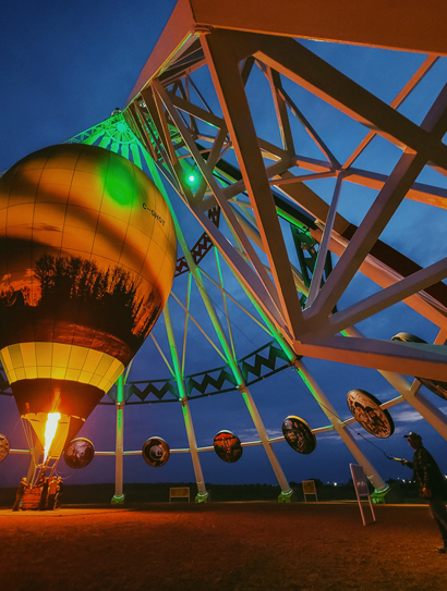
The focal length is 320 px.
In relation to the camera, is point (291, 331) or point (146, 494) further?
point (146, 494)

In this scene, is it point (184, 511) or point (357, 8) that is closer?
point (357, 8)

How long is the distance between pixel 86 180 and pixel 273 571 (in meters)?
9.10

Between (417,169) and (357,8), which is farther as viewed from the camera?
(417,169)

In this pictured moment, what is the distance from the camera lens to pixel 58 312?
26.9 ft

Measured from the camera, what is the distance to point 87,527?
6158mm

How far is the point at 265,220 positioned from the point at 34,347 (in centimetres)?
732

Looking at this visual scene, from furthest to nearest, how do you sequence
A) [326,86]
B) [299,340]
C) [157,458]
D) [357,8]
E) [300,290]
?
[157,458], [300,290], [299,340], [326,86], [357,8]

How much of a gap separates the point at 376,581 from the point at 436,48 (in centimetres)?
454

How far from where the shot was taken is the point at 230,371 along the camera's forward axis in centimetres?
1774

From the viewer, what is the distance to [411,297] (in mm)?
6144

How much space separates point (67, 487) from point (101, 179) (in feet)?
79.8

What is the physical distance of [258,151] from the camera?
10.9 ft

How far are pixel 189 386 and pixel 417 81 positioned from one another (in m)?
17.0

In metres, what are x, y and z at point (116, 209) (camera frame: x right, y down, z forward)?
(-2.92, -2.34, 8.84)

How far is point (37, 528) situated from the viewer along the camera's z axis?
18.9ft

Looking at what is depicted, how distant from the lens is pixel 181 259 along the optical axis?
18.5m

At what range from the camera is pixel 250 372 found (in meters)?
16.7

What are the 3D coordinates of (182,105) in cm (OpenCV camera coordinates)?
(-107, -499, 853)

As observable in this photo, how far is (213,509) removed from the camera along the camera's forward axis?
10.4 meters

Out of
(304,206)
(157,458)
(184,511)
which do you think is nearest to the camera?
(304,206)

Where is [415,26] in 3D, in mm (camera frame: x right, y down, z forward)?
(921, -1289, 1558)

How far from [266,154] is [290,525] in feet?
29.3
